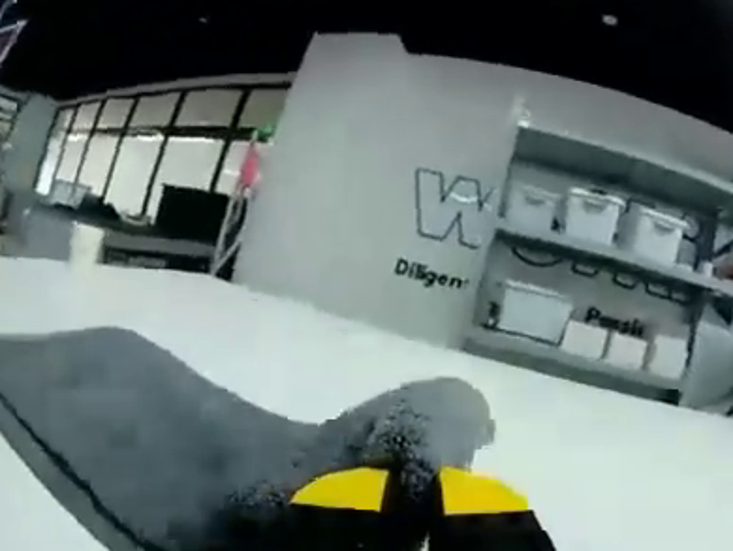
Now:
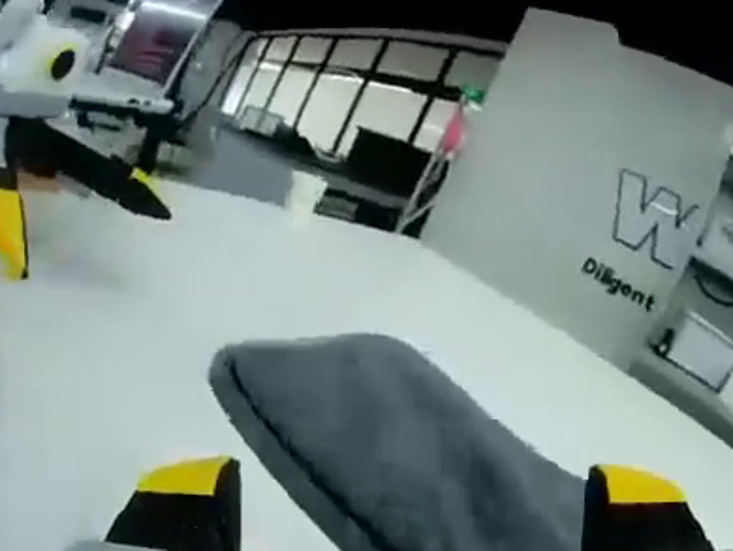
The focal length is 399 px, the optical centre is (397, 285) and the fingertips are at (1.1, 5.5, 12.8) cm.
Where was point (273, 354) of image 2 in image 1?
[12, 349]
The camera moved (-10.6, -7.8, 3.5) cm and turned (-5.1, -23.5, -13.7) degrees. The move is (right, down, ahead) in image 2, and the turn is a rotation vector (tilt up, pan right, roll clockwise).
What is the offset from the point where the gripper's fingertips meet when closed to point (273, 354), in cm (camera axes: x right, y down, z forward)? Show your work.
In image 1: (12, 349)
Lens distortion: too large to triangulate
Depth ≈ 26.1 cm
Right of the camera ≈ -8.5 cm
Down from the camera ≈ 4.7 cm
Offset = (right, down, depth) - fingertips = (-8.5, 4.7, 26.1) - (1.1, 5.5, 12.8) = (-9.6, -0.8, 13.3) cm
Between the fingers? no
